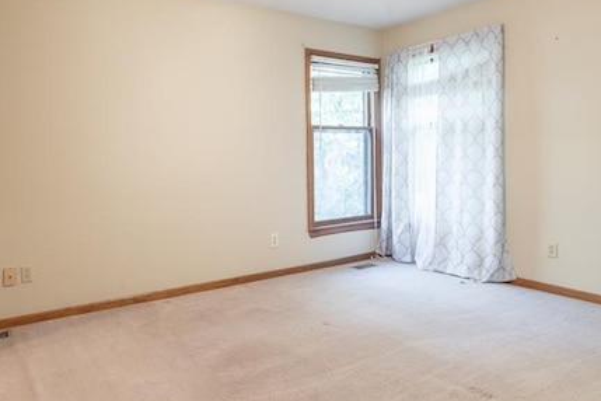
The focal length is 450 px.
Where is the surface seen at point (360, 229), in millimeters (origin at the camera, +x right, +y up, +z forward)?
(602, -288, 4800)

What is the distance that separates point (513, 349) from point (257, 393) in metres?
1.48

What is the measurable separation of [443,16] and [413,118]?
974mm

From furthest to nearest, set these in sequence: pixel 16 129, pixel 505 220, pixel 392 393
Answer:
1. pixel 505 220
2. pixel 16 129
3. pixel 392 393

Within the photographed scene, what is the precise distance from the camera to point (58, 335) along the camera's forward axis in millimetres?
2656

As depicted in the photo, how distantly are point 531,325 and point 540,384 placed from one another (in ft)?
2.81

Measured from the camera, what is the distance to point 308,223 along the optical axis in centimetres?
436

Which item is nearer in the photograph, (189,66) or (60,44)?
(60,44)

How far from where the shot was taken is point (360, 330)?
9.55 ft

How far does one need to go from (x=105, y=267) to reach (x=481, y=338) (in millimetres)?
2502

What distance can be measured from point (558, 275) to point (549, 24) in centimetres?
193

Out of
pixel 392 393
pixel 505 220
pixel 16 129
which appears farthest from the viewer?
pixel 505 220

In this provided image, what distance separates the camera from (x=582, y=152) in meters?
3.57

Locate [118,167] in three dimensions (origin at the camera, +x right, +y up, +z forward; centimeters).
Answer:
(-134, 24, 316)

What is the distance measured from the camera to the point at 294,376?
7.47 ft

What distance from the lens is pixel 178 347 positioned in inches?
101

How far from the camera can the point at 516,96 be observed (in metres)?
3.90

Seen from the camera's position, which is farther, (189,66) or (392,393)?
(189,66)

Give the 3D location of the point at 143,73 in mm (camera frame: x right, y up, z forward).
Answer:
(-1188, 959, 3229)

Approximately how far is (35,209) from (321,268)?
2.62 metres

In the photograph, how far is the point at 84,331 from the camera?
8.96 ft

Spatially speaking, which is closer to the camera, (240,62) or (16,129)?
(16,129)

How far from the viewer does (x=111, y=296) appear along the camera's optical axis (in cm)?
319
